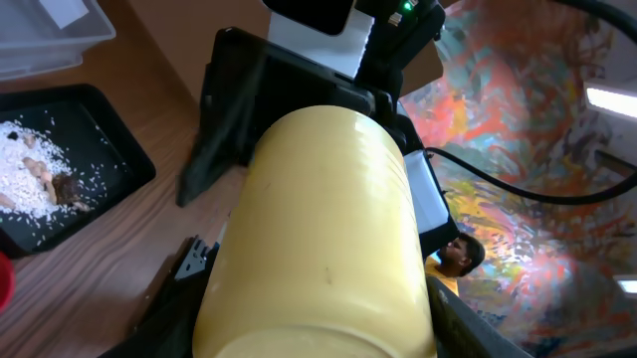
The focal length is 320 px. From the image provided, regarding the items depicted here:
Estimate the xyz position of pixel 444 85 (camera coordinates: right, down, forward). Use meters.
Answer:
(1.029, -0.779, 2.639)

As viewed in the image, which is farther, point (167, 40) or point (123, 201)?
point (167, 40)

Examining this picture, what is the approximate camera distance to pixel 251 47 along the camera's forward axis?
0.155m

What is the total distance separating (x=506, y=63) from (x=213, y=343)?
9.912ft

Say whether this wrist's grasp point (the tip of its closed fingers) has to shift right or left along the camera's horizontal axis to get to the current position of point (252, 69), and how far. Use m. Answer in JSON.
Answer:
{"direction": "left", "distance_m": 0.029}

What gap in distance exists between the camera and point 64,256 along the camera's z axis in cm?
41.5

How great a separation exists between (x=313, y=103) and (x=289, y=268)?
4.44 inches

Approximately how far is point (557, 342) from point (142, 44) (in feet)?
16.068

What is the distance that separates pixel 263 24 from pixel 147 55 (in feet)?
0.966

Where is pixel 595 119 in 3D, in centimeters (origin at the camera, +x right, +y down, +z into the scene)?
(229.4, -49.8, 264.4)

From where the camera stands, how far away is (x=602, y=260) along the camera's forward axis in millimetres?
3191

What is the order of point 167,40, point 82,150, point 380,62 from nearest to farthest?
point 380,62, point 82,150, point 167,40

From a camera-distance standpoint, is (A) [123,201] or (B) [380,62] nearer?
(B) [380,62]

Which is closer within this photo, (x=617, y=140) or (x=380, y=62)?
(x=380, y=62)

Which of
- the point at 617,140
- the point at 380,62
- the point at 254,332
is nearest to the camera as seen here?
the point at 254,332

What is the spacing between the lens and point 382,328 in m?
0.062

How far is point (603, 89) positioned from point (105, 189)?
10.505 ft

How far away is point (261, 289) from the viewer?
67 millimetres

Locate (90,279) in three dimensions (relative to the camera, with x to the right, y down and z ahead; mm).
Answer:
(-310, 136, 433)

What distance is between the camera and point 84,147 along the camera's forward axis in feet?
1.665

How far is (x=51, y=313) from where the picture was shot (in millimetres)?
375

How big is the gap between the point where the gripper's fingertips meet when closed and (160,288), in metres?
0.532

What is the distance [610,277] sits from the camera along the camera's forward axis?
3273 millimetres

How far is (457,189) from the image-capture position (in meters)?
3.050

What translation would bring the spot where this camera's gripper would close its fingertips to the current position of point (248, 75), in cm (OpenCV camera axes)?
(-3.1, -8.1, 5.0)

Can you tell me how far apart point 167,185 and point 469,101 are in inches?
103.74

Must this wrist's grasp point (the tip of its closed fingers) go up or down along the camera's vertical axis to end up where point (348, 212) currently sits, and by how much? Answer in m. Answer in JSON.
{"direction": "up", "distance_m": 0.026}
